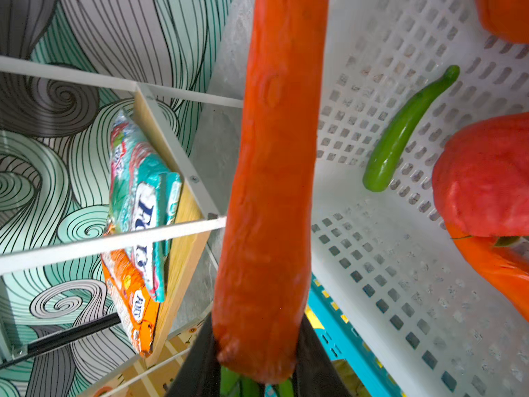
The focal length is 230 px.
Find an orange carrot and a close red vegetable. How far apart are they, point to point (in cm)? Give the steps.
Orange carrot: at (517, 287), depth ≈ 13.7 cm
Close red vegetable: at (504, 174), depth ≈ 11.0 cm
Difference in the image plane ≈ 7.2 cm
Depth difference = 13.7 − 11.0 = 2.7 cm
Total distance = √(difference in the image plane² + depth difference²) = √(7.2² + 2.7²) = 7.7 cm
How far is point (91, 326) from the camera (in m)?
0.803
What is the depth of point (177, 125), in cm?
51.1
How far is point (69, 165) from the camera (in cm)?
45.5
